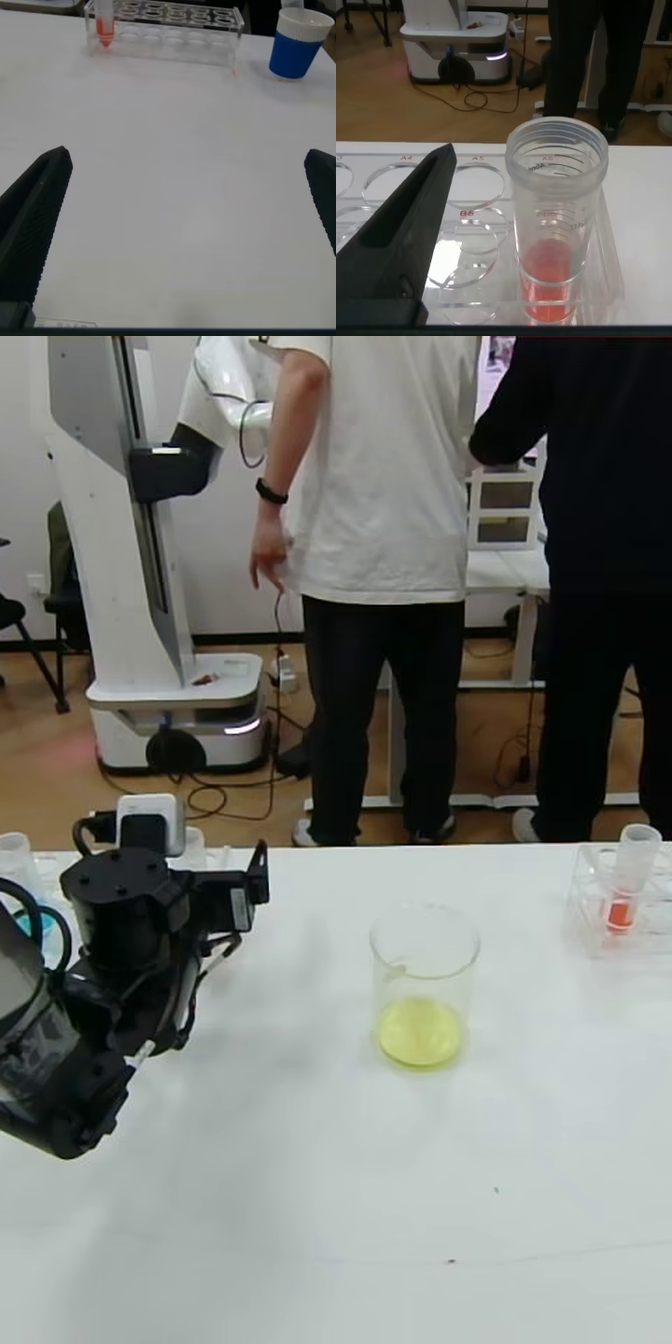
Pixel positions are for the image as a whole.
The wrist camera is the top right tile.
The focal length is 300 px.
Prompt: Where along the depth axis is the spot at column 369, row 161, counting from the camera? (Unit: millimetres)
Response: 181

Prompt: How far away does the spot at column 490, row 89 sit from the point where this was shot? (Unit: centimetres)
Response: 178.9

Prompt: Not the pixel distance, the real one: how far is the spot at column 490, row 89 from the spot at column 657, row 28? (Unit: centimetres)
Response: 142.7

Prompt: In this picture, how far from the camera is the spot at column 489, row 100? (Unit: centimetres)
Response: 169.3

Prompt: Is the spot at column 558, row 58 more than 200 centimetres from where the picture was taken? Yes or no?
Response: No

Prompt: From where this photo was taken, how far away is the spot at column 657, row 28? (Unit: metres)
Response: 2.140

